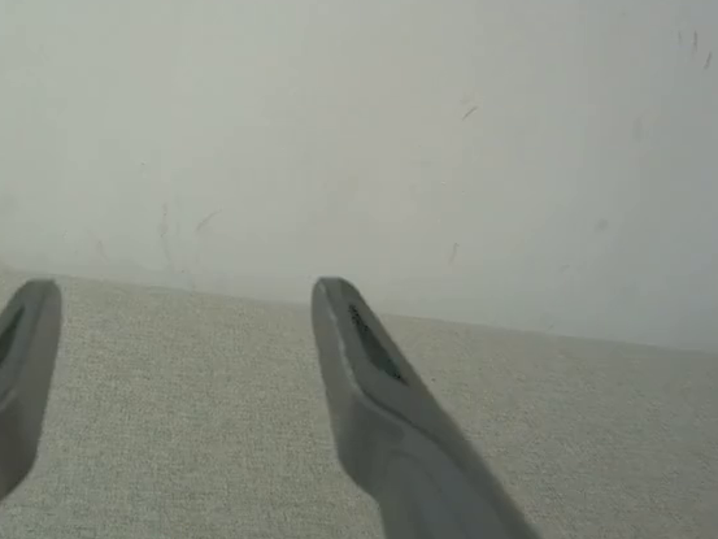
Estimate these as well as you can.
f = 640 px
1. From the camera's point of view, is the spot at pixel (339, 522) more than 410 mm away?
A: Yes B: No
B
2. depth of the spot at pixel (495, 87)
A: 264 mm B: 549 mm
B
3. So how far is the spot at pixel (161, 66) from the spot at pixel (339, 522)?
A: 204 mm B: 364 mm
B
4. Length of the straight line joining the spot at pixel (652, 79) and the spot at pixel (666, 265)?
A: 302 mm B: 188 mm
B
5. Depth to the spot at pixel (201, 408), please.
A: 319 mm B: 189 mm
A
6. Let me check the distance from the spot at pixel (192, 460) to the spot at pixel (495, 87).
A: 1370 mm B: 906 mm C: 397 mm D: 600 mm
C
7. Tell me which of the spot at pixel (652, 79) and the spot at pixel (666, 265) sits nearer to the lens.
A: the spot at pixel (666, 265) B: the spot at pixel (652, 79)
B
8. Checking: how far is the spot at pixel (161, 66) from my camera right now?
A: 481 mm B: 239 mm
A
